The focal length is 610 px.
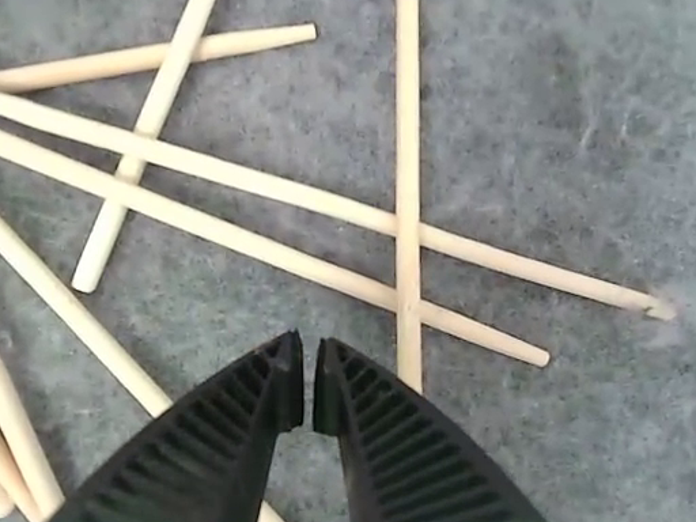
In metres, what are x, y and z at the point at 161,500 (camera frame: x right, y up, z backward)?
(-0.026, -0.033, -0.085)

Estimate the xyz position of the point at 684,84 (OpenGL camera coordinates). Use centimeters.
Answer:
(9.6, 5.0, -17.5)

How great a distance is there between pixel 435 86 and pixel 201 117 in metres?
0.063

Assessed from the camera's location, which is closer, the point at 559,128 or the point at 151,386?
the point at 151,386

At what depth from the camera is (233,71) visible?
160 millimetres

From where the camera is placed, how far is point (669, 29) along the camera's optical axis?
0.573 feet

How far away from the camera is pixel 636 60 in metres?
0.173

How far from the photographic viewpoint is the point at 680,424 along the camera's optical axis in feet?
0.561

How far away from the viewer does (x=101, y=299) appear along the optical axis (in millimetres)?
152

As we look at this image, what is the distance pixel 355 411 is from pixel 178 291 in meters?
0.066

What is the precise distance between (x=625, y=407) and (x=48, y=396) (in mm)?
150

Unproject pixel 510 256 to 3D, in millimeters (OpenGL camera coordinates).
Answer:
(43, 1, -163)

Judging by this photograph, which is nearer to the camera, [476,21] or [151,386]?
[151,386]

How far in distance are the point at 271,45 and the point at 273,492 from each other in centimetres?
11.5

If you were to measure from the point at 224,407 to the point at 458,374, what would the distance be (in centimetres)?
7.5

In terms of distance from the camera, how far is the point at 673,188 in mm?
173

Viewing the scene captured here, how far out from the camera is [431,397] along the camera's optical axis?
162mm

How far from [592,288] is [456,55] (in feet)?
0.241

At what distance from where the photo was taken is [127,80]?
0.155 meters

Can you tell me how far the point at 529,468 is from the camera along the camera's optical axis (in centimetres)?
16.5
